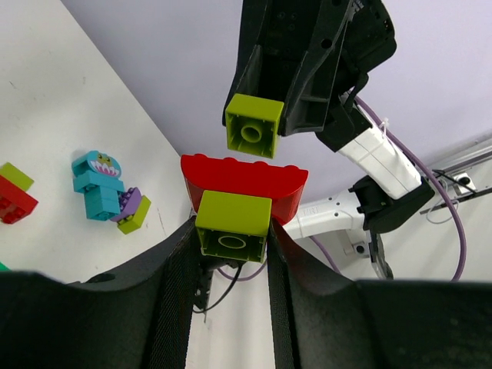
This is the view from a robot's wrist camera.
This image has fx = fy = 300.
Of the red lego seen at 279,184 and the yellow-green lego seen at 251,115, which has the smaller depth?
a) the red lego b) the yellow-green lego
a

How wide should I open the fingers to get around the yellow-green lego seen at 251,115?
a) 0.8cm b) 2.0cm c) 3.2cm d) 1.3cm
c

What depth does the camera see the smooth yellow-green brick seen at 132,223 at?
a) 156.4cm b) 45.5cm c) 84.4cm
b

